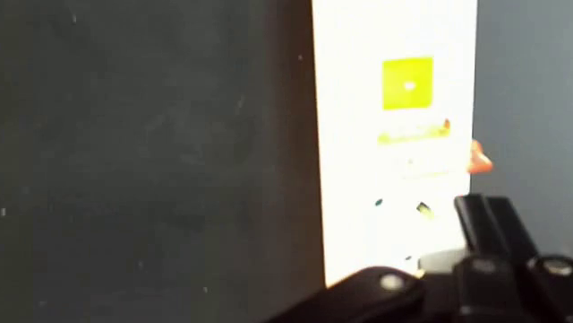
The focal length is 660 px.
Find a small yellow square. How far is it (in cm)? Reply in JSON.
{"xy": [408, 74], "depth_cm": 23.9}
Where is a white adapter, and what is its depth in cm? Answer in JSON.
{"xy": [396, 9], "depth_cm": 23.2}
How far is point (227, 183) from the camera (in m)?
0.266
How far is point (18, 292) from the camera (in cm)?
24.9
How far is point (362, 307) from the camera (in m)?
0.112
